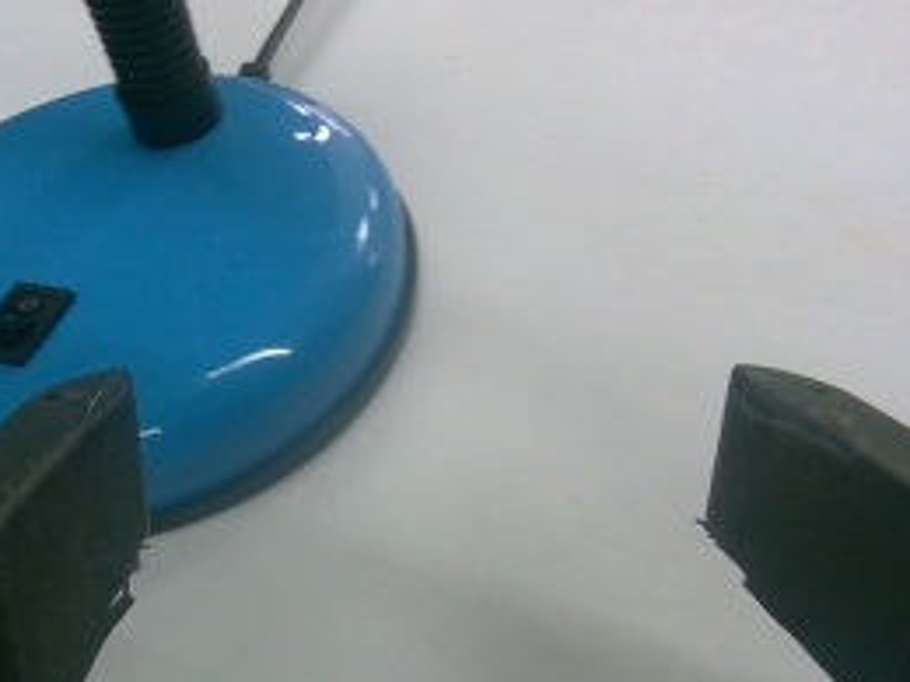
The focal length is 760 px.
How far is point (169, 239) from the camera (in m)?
0.171
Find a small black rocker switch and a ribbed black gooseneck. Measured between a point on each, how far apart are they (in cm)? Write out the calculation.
Small black rocker switch: pixel (15, 327), depth ≈ 15.8 cm
Ribbed black gooseneck: pixel (152, 68), depth ≈ 17.9 cm
Difference in the image plane ≈ 6.8 cm
Depth difference = 17.9 - 15.8 = 2.1 cm
Total distance = √(difference in the image plane² + depth difference²) = √(6.8² + 2.1²) = 7.1 cm
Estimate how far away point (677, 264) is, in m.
0.184
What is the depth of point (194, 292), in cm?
16.1
